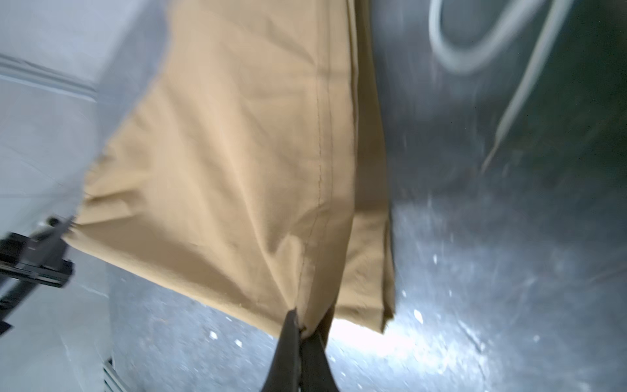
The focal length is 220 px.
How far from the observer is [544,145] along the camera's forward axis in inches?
4.32

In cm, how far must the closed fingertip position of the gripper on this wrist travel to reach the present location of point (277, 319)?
12.5

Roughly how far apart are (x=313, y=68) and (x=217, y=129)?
10.9 cm

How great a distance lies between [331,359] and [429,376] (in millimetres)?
74

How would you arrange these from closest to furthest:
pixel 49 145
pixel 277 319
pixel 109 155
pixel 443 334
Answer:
pixel 443 334 → pixel 277 319 → pixel 109 155 → pixel 49 145

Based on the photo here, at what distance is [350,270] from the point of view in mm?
165

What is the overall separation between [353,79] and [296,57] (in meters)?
0.051

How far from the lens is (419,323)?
0.475 feet

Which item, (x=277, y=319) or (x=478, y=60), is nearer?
(x=478, y=60)

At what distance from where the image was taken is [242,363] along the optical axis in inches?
9.99

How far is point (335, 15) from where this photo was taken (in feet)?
0.532

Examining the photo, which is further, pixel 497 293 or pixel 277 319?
pixel 277 319

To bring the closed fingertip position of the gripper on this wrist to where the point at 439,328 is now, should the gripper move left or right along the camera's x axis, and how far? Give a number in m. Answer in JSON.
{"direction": "right", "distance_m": 0.088}

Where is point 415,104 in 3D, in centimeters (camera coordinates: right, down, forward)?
(7.4, -5.6, 14.2)

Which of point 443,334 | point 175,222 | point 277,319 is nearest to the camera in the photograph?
point 443,334

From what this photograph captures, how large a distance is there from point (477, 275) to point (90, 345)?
0.887 meters

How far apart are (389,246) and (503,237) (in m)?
0.061

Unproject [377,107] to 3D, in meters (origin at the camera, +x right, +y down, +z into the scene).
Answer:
(0.054, -0.058, 0.155)

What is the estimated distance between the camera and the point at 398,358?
0.153 meters

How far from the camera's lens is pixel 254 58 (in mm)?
193

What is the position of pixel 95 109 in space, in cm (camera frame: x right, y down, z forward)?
(-55.9, -22.2, 59.9)

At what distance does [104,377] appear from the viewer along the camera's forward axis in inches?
24.14

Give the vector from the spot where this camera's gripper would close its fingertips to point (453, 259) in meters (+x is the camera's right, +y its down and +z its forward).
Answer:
(0.094, -0.014, 0.039)

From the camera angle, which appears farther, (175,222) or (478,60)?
(175,222)

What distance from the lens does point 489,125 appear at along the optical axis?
4.78 inches

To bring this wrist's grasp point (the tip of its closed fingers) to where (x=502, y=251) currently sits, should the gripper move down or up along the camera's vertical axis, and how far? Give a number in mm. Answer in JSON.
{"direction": "up", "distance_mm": 22}

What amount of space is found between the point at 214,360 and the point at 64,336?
0.576 meters
